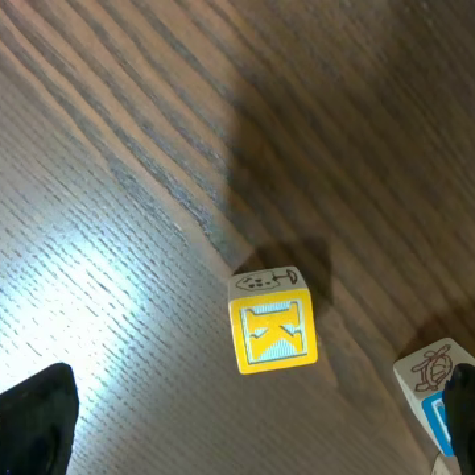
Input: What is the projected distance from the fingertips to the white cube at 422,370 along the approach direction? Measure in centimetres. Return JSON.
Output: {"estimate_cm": 6.9}
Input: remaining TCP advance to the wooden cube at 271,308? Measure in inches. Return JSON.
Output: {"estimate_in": 2.2}
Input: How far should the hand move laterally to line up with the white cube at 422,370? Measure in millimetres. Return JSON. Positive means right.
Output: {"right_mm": 71}
